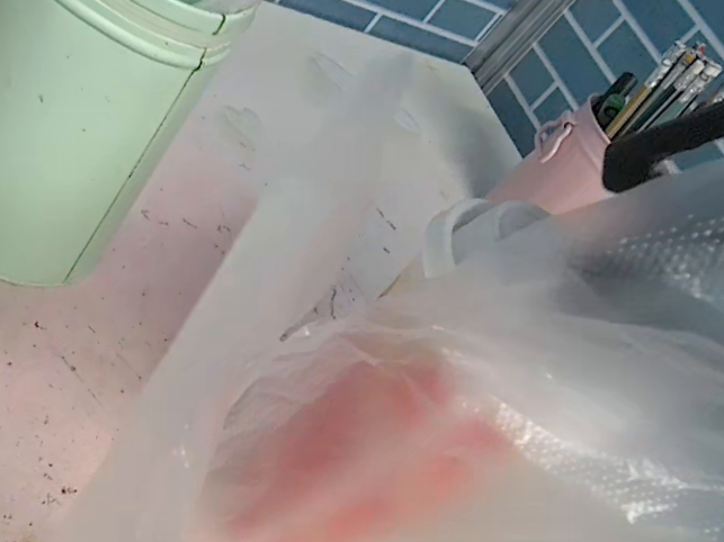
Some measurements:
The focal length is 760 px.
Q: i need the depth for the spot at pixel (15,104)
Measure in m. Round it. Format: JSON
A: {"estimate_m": 0.29}
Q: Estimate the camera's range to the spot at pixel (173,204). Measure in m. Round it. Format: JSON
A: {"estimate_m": 0.45}
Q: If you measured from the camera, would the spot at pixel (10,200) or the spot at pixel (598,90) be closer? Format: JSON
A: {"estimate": "spot at pixel (10,200)"}
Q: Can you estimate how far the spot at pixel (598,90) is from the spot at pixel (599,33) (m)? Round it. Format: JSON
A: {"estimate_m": 0.05}
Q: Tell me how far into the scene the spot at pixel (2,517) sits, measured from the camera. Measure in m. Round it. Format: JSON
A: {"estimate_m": 0.27}
